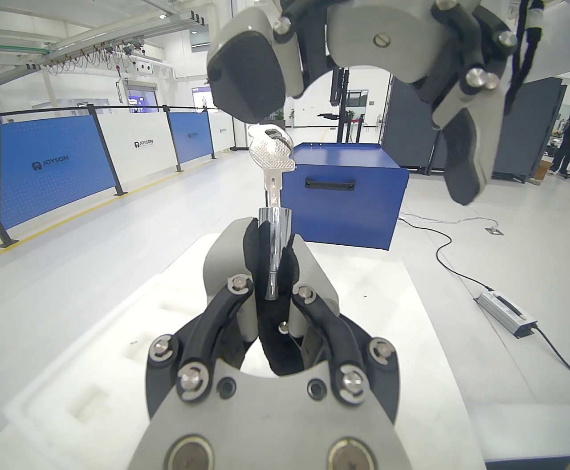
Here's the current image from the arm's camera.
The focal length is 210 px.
Q: Where along the depth axis is the silver key at (x=272, y=153), counting from the camera?
A: Approximately 12.1 centimeters.
Q: Where along the depth axis is the blue box at (x=348, y=196), counting from the camera?
A: Approximately 61.5 centimeters.
Q: Where along the depth axis is the lock at (x=277, y=242), counting from the camera?
A: Approximately 11.4 centimeters.
Q: Where along the depth axis is the white foam tray at (x=88, y=355), counting from the camera?
A: Approximately 30.8 centimeters.
Q: Where along the depth axis is the spot at pixel (x=439, y=168), counting from the camera?
A: Approximately 354.8 centimeters.
Q: Where along the depth axis is the spot at pixel (x=474, y=209), counting from the camera?
A: Approximately 235.2 centimeters.
